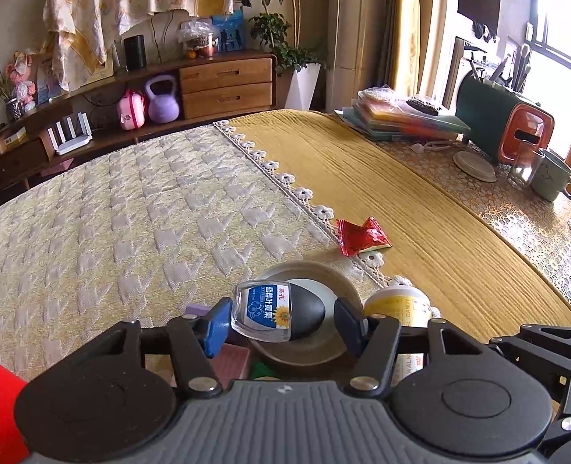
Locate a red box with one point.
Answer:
[3,415]

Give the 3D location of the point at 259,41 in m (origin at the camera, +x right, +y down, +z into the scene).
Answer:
(-0.156, -1.158, 1.383)

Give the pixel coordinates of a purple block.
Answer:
[198, 310]

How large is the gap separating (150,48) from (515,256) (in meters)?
1.843

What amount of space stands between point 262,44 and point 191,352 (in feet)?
5.805

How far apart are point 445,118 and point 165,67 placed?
1366mm

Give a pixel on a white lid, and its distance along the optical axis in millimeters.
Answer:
(475,167), 364 millimeters

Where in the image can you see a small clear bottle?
(265,312)

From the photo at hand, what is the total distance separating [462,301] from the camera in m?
0.193

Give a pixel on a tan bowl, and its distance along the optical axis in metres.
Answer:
(309,354), 0.139 metres

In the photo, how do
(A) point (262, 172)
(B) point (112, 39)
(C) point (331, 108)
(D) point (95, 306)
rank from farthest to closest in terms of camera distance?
(C) point (331, 108)
(B) point (112, 39)
(A) point (262, 172)
(D) point (95, 306)

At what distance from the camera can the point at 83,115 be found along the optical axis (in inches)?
45.48

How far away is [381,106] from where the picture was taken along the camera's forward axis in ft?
1.389

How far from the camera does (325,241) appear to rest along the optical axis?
242 millimetres

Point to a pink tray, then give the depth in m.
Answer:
[232, 362], 0.149 m

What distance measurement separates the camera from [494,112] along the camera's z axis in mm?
342

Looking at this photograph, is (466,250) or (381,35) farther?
(381,35)

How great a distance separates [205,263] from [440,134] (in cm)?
44.3

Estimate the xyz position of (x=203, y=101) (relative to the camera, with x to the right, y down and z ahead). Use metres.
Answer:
(-0.433, -0.691, 1.298)

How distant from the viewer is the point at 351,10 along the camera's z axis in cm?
116.0

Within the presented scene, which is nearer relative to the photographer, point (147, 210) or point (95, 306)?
point (95, 306)

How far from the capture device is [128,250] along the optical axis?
226 mm

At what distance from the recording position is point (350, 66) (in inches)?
55.39
